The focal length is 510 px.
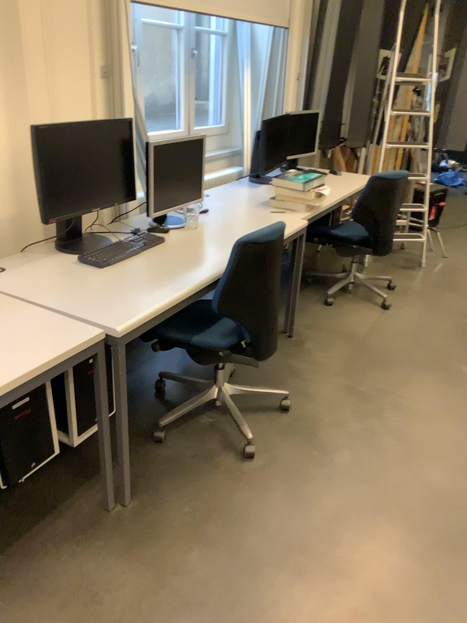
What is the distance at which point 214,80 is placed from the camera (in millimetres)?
4461

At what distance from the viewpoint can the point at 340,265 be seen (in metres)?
4.23

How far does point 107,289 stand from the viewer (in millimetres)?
1861

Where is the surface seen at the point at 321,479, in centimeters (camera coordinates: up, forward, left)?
(-70, 205, -35)

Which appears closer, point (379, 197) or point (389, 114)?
point (379, 197)

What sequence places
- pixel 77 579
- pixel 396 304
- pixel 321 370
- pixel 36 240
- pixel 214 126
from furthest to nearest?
1. pixel 214 126
2. pixel 396 304
3. pixel 321 370
4. pixel 36 240
5. pixel 77 579

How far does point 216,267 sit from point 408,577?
1.28 meters

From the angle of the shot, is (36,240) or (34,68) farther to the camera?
(36,240)

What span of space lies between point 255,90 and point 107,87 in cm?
226

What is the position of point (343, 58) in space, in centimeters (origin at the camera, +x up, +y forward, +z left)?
(201, 421, -90)

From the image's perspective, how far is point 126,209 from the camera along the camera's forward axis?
8.73ft

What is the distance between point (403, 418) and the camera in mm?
2445

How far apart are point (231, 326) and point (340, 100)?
9.37 feet

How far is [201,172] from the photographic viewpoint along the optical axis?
9.90 feet

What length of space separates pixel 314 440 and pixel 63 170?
1.53m

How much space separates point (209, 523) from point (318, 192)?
7.41 ft

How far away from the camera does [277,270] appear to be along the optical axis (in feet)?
6.72

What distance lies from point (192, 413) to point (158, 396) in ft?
0.59

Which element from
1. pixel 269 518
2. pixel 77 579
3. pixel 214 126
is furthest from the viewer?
pixel 214 126

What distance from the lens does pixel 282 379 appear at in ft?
8.93

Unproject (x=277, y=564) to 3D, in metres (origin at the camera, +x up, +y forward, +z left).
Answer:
(-0.85, 1.69, -0.15)

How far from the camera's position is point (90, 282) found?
6.28 feet

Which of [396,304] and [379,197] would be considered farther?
[396,304]
